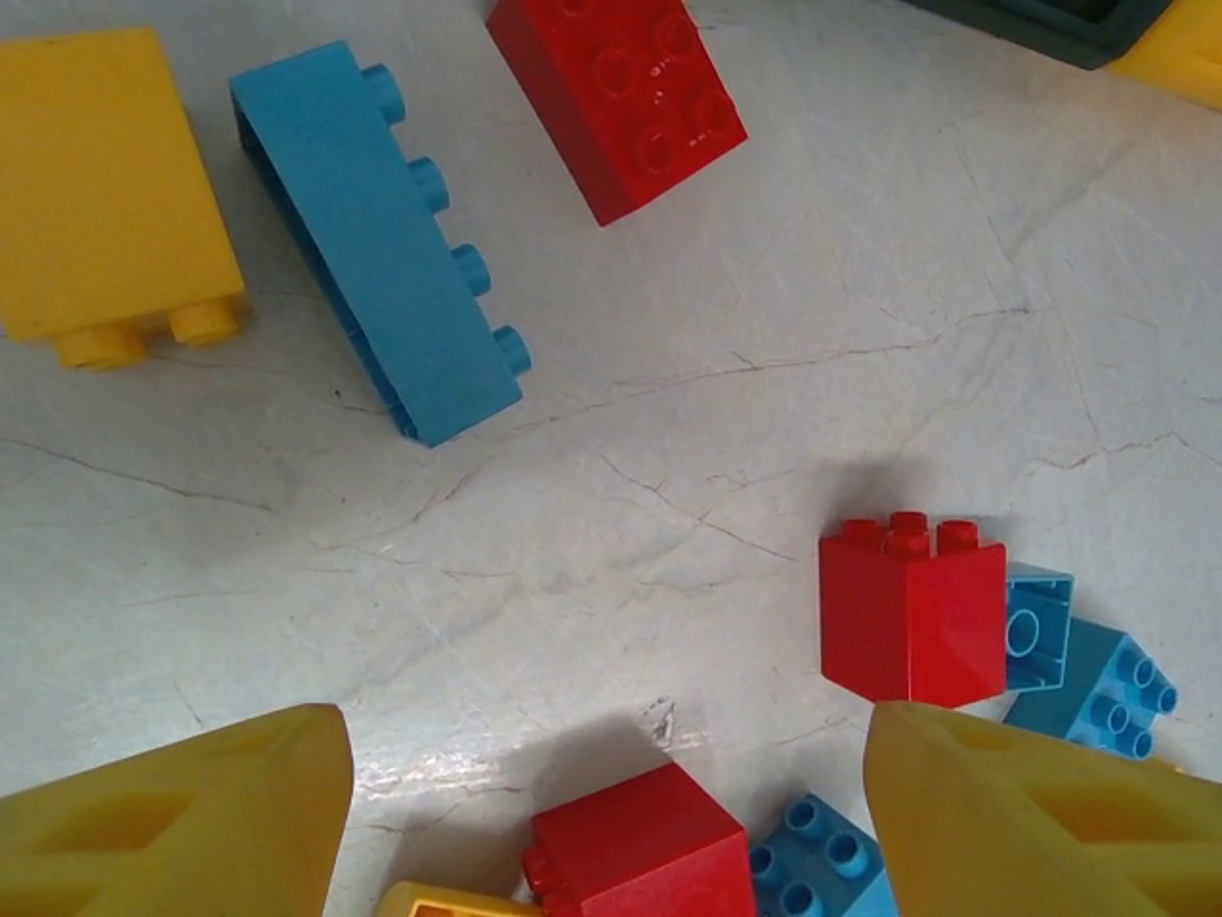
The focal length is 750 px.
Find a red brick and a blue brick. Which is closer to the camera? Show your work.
Red brick: pixel (617, 100), depth ≈ 14.4 cm
Blue brick: pixel (379, 239), depth ≈ 12.0 cm
Compare the depths: 12.0 < 14.4
Closer: blue brick
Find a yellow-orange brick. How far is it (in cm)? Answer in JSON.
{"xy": [105, 193], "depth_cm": 10.5}
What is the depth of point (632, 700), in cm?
18.0
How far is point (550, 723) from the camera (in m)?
0.17
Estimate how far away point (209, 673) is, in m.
0.14
